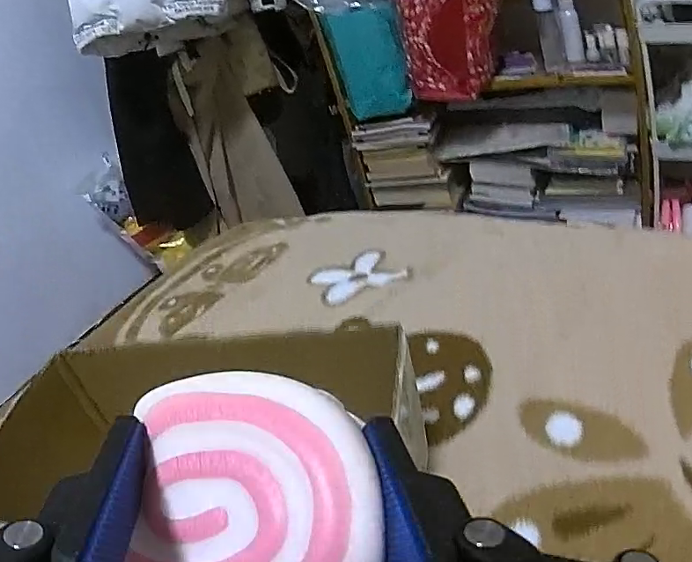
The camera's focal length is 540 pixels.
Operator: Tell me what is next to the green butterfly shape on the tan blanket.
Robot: The butterfly shape is white, not green.
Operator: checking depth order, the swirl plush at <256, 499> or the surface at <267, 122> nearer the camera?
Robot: The swirl plush at <256, 499>.
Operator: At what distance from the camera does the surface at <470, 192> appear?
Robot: Roughly 125 cm.
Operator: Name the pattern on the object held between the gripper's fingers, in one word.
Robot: Swirl
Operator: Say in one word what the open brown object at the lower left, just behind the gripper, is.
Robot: Box
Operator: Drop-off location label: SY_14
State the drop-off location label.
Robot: The drop-off location label is SY_14.
